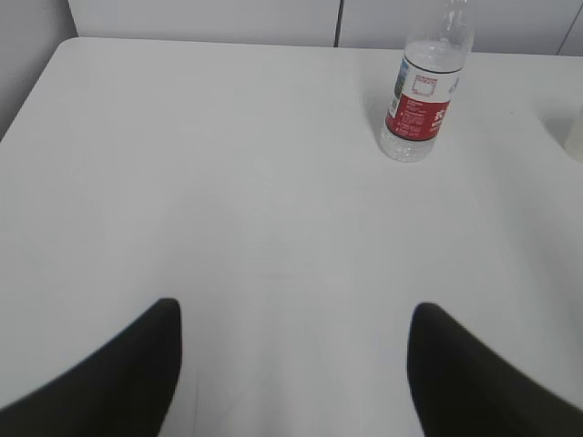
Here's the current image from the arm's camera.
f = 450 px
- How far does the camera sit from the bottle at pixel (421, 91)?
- Around 17.6 inches.
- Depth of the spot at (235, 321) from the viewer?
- Somewhere near 14.8 inches.
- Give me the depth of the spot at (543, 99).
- The depth is 24.9 inches.
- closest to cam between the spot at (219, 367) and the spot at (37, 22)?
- The spot at (219, 367) is closer.
